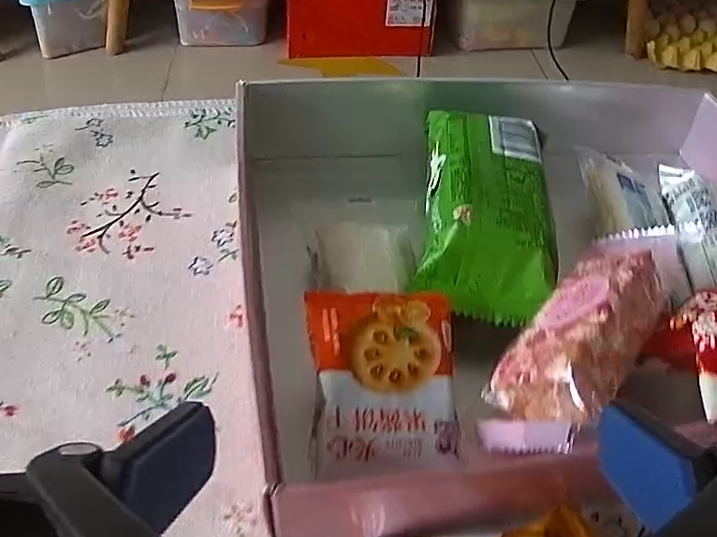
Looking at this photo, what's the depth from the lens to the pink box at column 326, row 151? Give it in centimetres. 33.2 centimetres.
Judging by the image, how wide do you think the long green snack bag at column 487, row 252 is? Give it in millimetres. 48 millimetres.
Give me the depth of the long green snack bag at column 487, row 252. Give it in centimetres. 25.1 centimetres.
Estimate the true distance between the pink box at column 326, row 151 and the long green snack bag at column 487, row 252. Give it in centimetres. 11.6 centimetres.
